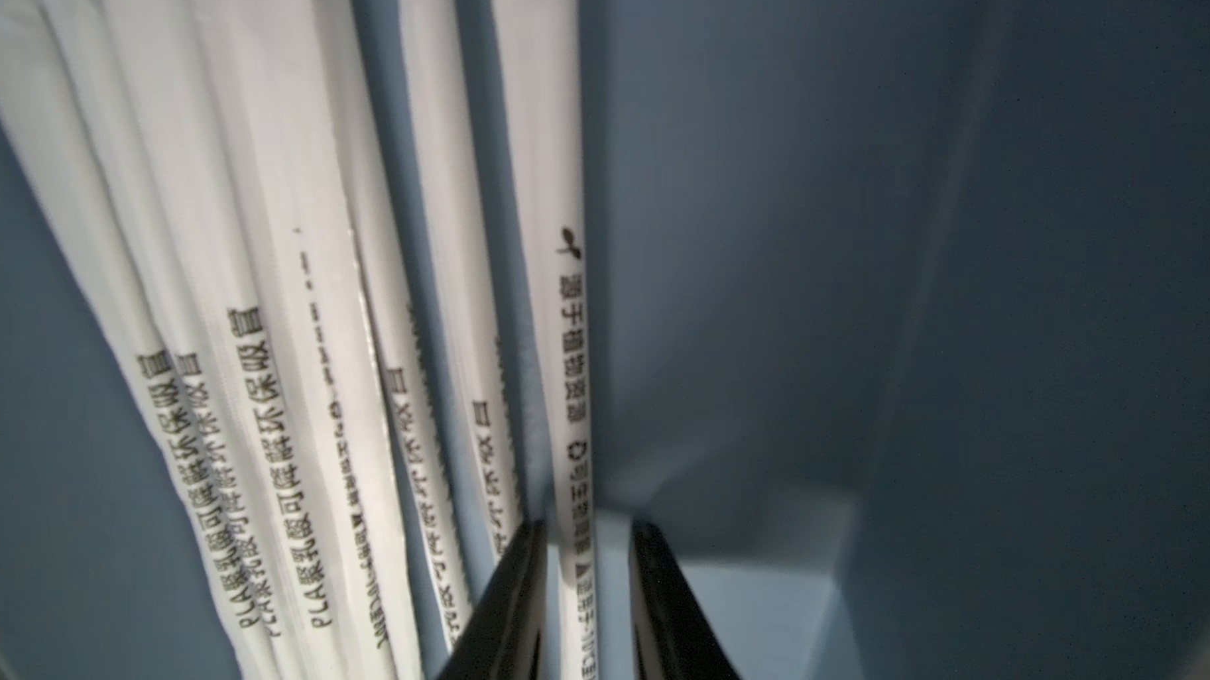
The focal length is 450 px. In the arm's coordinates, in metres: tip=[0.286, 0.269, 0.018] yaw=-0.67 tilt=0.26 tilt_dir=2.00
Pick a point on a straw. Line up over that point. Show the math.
Straw: pixel (568, 338)
Where the gripper would land: (603, 543)
Offset right in the picture ≈ -0.005 m
Offset up in the picture ≈ 0.047 m
Picture right, in the arm's axes = (cos(yaw), sin(yaw)) = (cos(-0.67), sin(-0.67)) = (0.784, -0.621)
Picture up, in the arm's axes = (-sin(yaw), cos(yaw)) = (0.621, 0.784)
Move = offset right · picture right + offset up · picture up = -0.005 · (0.784, -0.621) + 0.047 · (0.621, 0.784) = (0.025, 0.040) m
Goal = tip + move = (0.286, 0.269) + (0.025, 0.040) = (0.311, 0.309) m
Distance to move = √(0.025² + 0.040²) = 0.047 m
Lined up already (within 0.02 m)? 0.047 ≥ 0.02, so no
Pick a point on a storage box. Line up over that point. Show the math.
Storage box: pixel (878, 235)
Where the gripper would land: (603, 543)
Offset right in the picture ≈ 0.041 m
Offset up in the picture ≈ 0.064 m
Picture right, in the arm's axes = (cos(yaw), sin(yaw)) = (cos(-0.67), sin(-0.67)) = (0.784, -0.621)
Picture up, in the arm's axes = (-sin(yaw), cos(yaw)) = (0.621, 0.784)
Move = offset right · picture right + offset up · picture up = 0.041 · (0.784, -0.621) + 0.064 · (0.621, 0.784) = (0.072, 0.025) m
Goal = tip + move = (0.286, 0.269) + (0.072, 0.025) = (0.358, 0.294) m
Distance to move = √(0.072² + 0.025²) = 0.076 m
Lined up already (within 0.02 m)? 0.076 ≥ 0.02, so no
